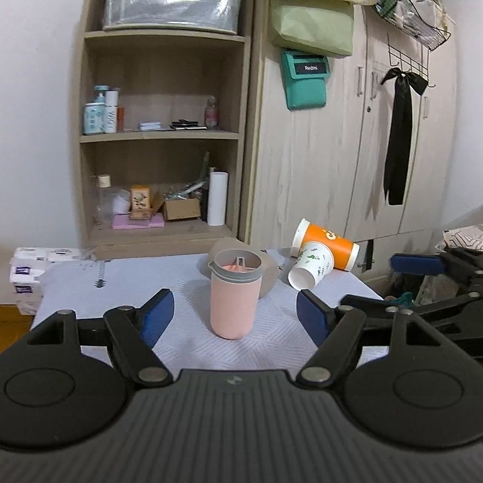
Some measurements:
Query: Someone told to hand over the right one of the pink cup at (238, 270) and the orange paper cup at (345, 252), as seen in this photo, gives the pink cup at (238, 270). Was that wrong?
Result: Yes.
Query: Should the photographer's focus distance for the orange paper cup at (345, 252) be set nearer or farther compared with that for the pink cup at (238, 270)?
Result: Farther.
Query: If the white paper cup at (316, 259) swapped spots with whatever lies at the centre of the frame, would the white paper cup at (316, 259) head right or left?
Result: Left.
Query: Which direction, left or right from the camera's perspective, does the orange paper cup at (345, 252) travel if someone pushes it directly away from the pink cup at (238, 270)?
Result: Right.
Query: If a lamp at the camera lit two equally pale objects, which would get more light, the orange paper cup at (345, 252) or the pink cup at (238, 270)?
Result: The pink cup.
